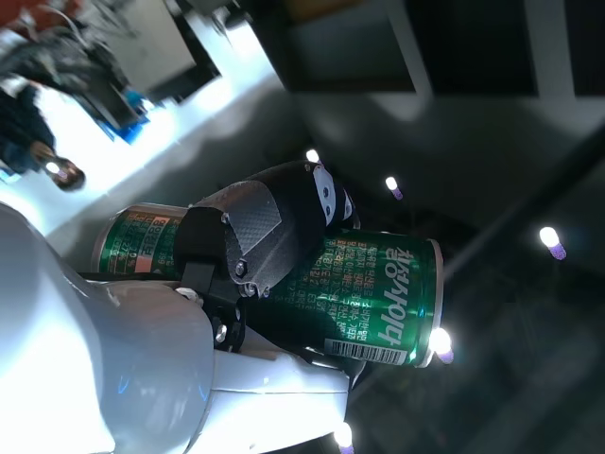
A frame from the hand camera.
### Say the depth of pixel 229,119. Roughly is fine.
6.3 metres

### how far between pixel 279,130 and pixel 72,90
Roughly is fine.
5.0 metres

### For this image, determine the depth of pixel 279,130. Roughly is fine.
6.4 metres

### Estimate depth: pixel 554,25. Roughly is fine.
2.2 metres

### What is the direct line distance between pixel 554,25 and pixel 229,119? Roughly is fine.
4.9 metres

### I'd like the distance from the camera to pixel 178,63. Roughly is fine.
1.7 metres

### I need to know if pixel 481,40 is closer than 1.2 metres to the camera. Yes or no?
no

